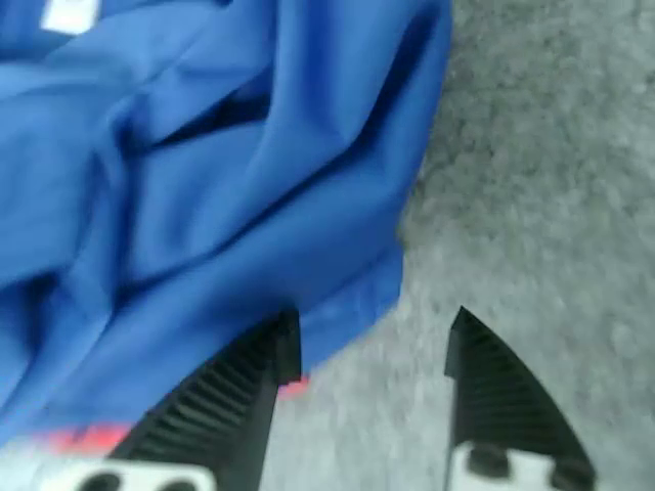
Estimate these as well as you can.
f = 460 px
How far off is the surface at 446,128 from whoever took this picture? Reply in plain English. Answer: The camera is 13.5 centimetres from the surface at 446,128.
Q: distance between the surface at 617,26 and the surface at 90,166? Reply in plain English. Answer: Roughly 13.9 centimetres.
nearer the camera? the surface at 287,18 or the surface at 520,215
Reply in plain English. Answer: The surface at 287,18 is nearer.
